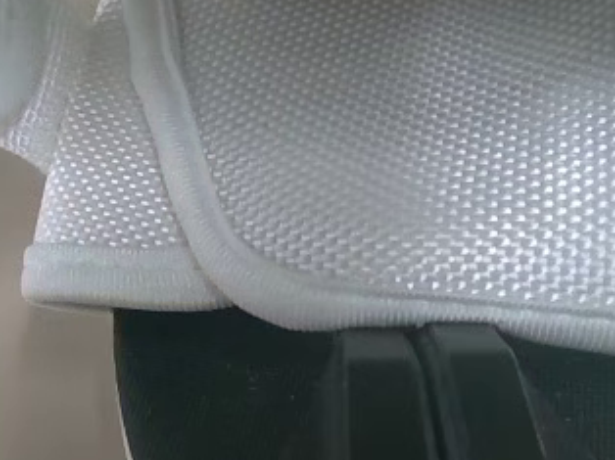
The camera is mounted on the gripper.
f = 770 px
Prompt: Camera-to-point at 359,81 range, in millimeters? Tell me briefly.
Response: About 104 mm.

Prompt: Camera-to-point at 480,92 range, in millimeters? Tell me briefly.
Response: About 99 mm.

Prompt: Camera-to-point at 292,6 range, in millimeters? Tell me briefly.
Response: About 113 mm.

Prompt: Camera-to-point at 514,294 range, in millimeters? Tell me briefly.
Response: About 87 mm.

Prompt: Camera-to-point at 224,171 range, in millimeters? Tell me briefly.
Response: About 101 mm.

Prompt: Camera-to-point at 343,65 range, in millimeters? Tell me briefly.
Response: About 106 mm.

